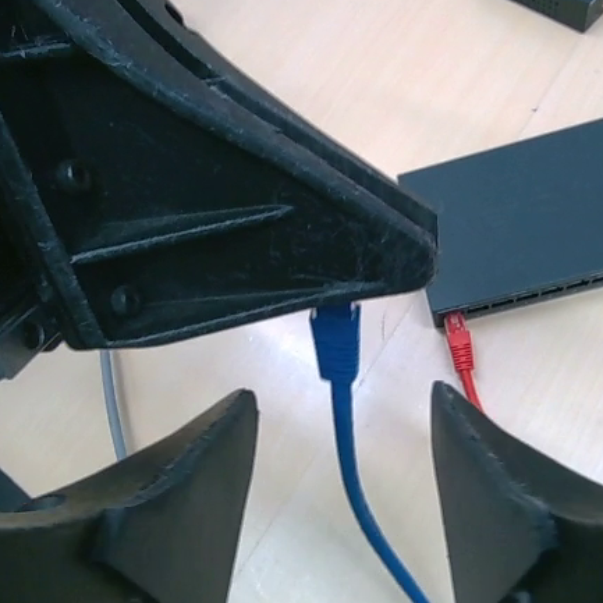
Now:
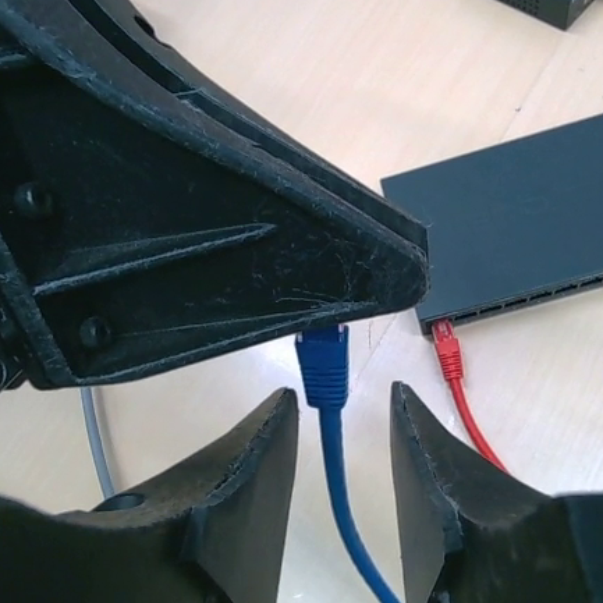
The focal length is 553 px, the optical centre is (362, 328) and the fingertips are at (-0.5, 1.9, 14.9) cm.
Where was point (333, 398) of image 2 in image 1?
[345, 373]
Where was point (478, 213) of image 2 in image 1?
[492, 209]
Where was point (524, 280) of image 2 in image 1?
[536, 275]
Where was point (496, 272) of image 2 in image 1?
[508, 266]
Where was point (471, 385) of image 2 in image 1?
[481, 377]
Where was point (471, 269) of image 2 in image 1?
[484, 263]
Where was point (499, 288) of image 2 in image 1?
[511, 282]
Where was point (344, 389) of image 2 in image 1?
[355, 365]
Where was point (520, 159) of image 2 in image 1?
[535, 157]
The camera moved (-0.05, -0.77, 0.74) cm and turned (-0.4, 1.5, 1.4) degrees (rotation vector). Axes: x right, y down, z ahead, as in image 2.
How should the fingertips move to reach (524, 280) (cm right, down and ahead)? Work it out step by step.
In image 1: (536, 275)
Lens distortion: small
Without the rotation = (536, 275) rotated by (0.4, -1.5, -1.4) degrees = (519, 267)
Parallax in y = 267 − 280 = -13 px
Pixels from centre = 267 − 328 = -61 px
Depth = (focal length × move down − pixels from centre × move ahead) ÷ parallax = (553 × (-0.77) − (-61) × 0.74) ÷ (-13) = (-425.81 − (-45.14)) ÷ (-13) = -380.67 ÷ (-13) = 29.3 cm
Right of the camera = (x − centre x) × depth ÷ focal length = (524 − 362) × 29.3 ÷ 553 = 8.6 cm
Down from the camera = (y − centre y) × depth ÷ focal length = (280 − 328) × 29.3 ÷ 553 = -2.5 cm
Offset = (right, down, depth) − fingertips = (8.6, -2.5, 29.3) − (-0.5, 1.9, 14.9) = (9.1, -4.4, 14.4) cm
Between the fingers? no
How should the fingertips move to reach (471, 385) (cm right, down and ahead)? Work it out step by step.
In image 1: (481, 377)
Lens distortion: small
Without the rotation = (481, 377) rotated by (0.4, -1.5, -1.4) degrees = (467, 370)
Parallax in y = 370 − 385 = -15 px
Pixels from centre = 370 − 328 = 42 px
Depth = (focal length × move down − pixels from centre × move ahead) ÷ parallax = (553 × (-0.77) − 42 × 0.74) ÷ (-15) = (-425.81 − 31.08) ÷ (-15) = -456.89 ÷ (-15) = 30.5 cm
Right of the camera = (x − centre x) × depth ÷ focal length = (471 − 362) × 30.5 ÷ 553 = 6.0 cm
Down from the camera = (y − centre y) × depth ÷ focal length = (385 − 328) × 30.5 ÷ 553 = 3.1 cm
Offset = (right, down, depth) − fingertips = (6.0, 3.1, 30.5) − (-0.5, 1.9, 14.9) = (6.5, 1.2, 15.6) cm
Between the fingers? no
